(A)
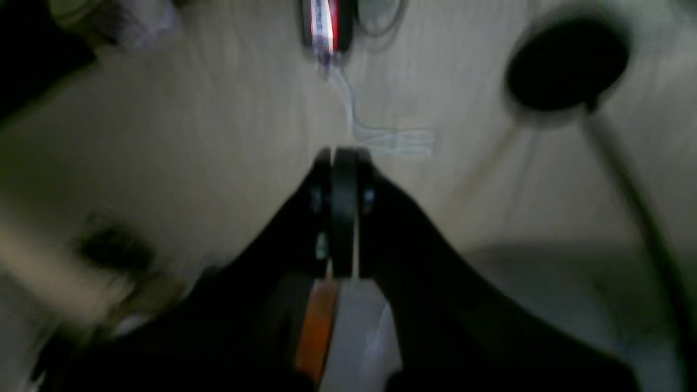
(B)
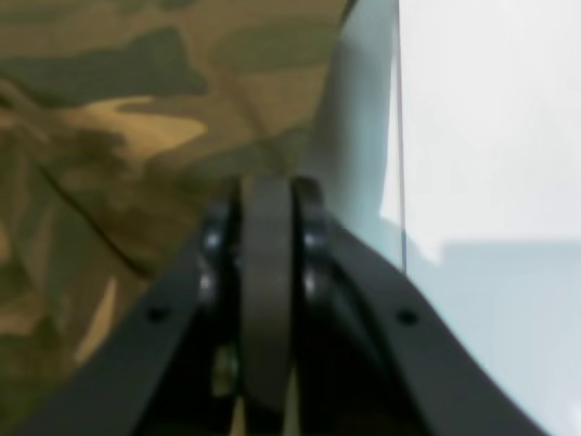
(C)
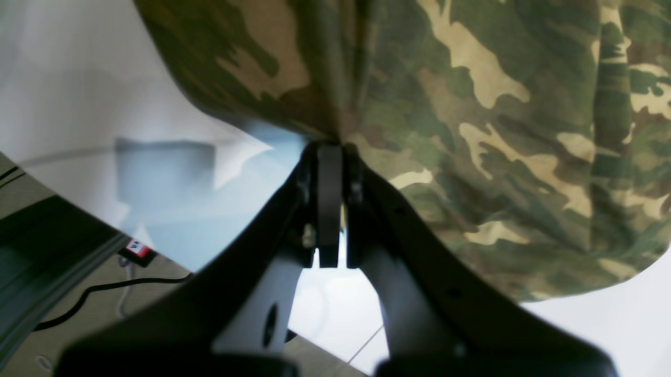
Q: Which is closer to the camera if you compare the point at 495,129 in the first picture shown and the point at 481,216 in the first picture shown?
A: point at 495,129 in the first picture shown
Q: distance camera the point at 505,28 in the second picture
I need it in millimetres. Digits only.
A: 164
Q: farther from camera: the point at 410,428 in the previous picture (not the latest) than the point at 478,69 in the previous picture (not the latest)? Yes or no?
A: No
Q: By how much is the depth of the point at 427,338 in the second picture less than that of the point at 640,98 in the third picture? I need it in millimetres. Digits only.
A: 98
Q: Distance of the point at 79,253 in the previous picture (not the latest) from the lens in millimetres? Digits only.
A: 185
